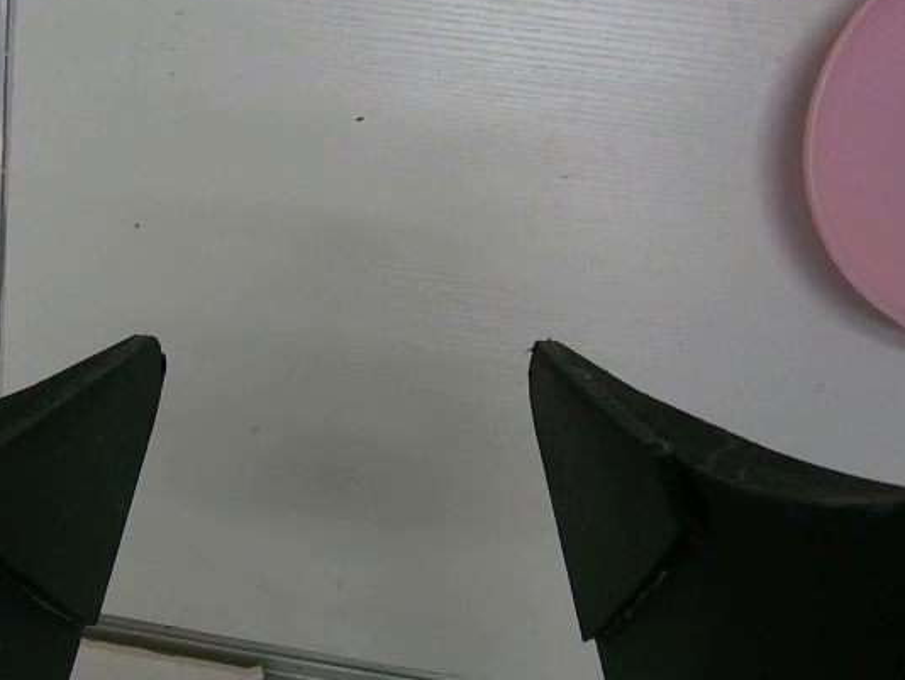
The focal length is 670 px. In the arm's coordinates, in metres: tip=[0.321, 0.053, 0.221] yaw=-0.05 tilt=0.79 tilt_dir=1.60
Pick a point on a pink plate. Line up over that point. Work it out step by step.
Pink plate: pixel (861, 153)
Where the gripper would land: (387, 271)
Error right in the image ~ 0.232 m
Error up in the image ~ 0.062 m
Image right, in the arm's axes = (cos(yaw), sin(yaw)) = (cos(-0.05), sin(-0.05)) = (0.999, -0.050)
Image up, in the arm's axes = (-sin(yaw), cos(yaw)) = (0.050, 0.999)
Move = error right * image right + error up * image up = 0.232 * (0.999, -0.050) + 0.062 * (0.050, 0.999) = (0.235, 0.050) m
New position = tip + move = (0.321, 0.053) + (0.235, 0.050) = (0.556, 0.103) m
Distance to move = sqrt(0.235**2 + 0.050**2) = 0.240 m
Lined up already (within 0.02 m)? 0.240 >= 0.02, so no
